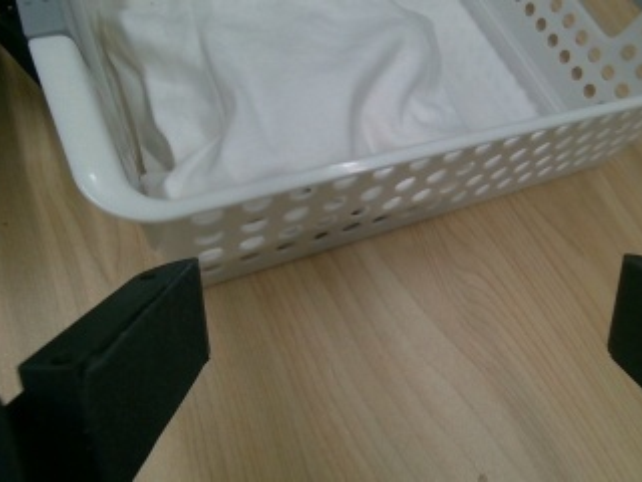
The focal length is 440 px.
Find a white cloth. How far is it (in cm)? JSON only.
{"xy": [277, 85], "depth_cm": 17.6}
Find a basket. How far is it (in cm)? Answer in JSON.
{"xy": [606, 83], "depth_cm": 27.4}
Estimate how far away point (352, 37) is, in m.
0.20
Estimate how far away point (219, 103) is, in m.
0.18
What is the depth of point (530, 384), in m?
0.21
